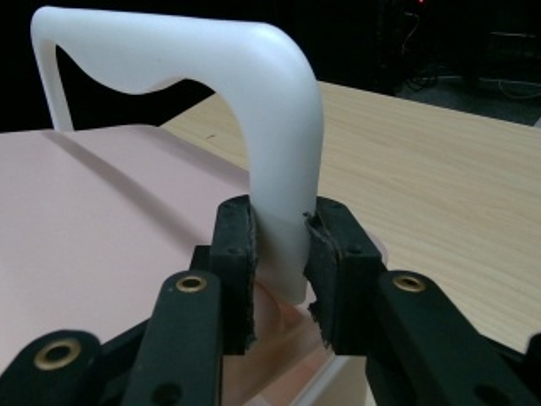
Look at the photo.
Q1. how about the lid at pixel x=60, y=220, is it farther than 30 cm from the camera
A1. No.

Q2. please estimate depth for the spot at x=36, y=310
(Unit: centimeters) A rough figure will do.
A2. 10 cm.

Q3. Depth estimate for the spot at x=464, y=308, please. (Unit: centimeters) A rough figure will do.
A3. 30 cm.

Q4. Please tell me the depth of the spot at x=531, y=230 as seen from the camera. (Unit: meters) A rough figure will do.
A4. 0.35 m.

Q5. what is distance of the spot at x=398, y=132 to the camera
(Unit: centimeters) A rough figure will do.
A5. 49 cm.

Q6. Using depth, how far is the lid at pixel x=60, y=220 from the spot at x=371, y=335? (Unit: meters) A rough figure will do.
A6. 0.14 m.

